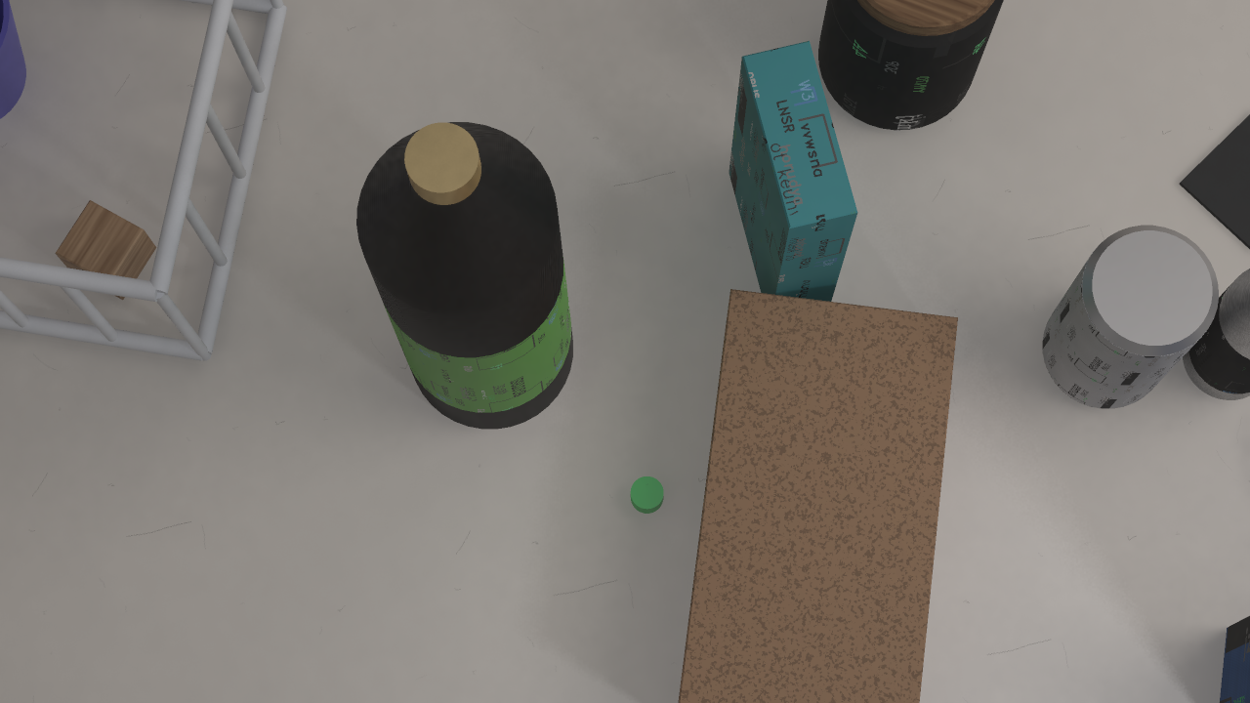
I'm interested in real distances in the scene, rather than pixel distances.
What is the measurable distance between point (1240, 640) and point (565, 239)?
1.342 ft

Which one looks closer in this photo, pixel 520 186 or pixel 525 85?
pixel 520 186

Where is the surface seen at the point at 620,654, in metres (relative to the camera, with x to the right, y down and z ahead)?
(-0.002, 0.157, 1.177)

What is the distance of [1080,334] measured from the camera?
1.124 meters

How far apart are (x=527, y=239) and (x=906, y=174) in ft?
1.099

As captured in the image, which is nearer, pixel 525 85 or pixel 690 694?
pixel 690 694

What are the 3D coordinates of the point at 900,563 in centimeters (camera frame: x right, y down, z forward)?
(13.6, 10.5, 112.4)

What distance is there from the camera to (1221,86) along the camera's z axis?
4.107ft

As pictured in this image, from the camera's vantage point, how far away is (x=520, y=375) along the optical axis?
1.113 m

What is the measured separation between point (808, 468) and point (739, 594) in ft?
0.237

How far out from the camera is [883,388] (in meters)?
1.146

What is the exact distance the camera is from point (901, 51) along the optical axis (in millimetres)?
1133

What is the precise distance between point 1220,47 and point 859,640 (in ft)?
1.321

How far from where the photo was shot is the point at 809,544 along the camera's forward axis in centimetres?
112.7

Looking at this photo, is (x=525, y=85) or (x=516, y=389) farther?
(x=525, y=85)

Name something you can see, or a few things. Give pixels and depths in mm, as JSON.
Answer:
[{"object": "cap", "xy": [646, 494], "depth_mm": 1184}, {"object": "bottle", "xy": [471, 270], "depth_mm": 963}]

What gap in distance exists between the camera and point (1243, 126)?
124.2 cm

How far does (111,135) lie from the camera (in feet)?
4.100
